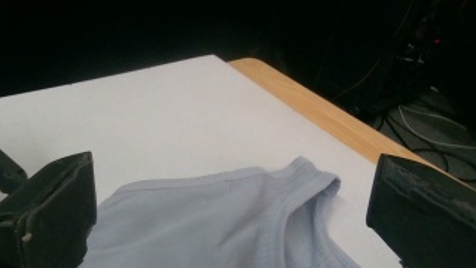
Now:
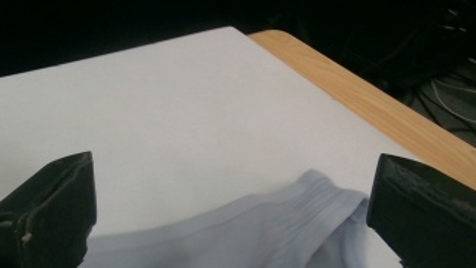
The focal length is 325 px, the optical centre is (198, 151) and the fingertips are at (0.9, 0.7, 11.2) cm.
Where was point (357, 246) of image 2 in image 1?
[324, 212]
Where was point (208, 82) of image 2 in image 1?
[195, 98]
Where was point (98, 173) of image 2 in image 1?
[99, 171]
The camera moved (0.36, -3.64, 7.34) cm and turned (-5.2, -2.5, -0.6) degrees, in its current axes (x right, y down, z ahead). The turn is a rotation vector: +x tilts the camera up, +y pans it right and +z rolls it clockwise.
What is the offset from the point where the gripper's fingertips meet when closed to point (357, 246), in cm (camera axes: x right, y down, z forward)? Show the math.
In image 1: (324, 212)
Lens distortion: small
Corrected for the turn = (324, 212) rotated by (5.2, 2.5, 0.6) degrees = (338, 184)
Shift in y = 184 - 246 = -62 px
Pixels from centre = 184 - 151 = 33 px
Depth = (focal length · move down - pixels from centre · move ahead) / shift = (325 · (-3.64) - 33 · 7.34) / (-62) = (-1183 - 242.22) / (-62) = -1425.22 / (-62) = 23.0 cm
Right of the camera = (x - centre x) · depth / focal length = (357 - 198) · 23.0 / 325 = 11.3 cm
Down from the camera = (y - centre y) · depth / focal length = (246 - 151) · 23.0 / 325 = 6.7 cm
From the fingertips = (right, down, depth) - fingertips = (11.3, 6.7, 23.0) - (0.9, 0.7, 11.2) = (10.4, 6.0, 11.8) cm
Is that point where the fingertips would close? no
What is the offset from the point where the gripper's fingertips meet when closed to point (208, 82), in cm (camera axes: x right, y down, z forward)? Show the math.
In image 1: (195, 98)
Lens distortion: small
Corrected for the turn = (195, 98) rotated by (5.2, 2.5, 0.6) degrees = (210, 67)
Shift in y = 67 - 82 = -15 px
Pixels from centre = 67 - 151 = -84 px
Depth = (focal length · move down - pixels from centre · move ahead) / shift = (325 · (-3.64) - (-84) · 7.34) / (-15) = (-1183 - (-616.56)) / (-15) = -566.44 / (-15) = 37.8 cm
Right of the camera = (x - centre x) · depth / focal length = (208 - 198) · 37.8 / 325 = 1.2 cm
Down from the camera = (y - centre y) · depth / focal length = (82 - 151) · 37.8 / 325 = -8.0 cm
From the fingertips = (right, down, depth) - fingertips = (1.2, -8.0, 37.8) - (0.9, 0.7, 11.2) = (0.3, -8.7, 26.6) cm
Is that point where the fingertips would close? no
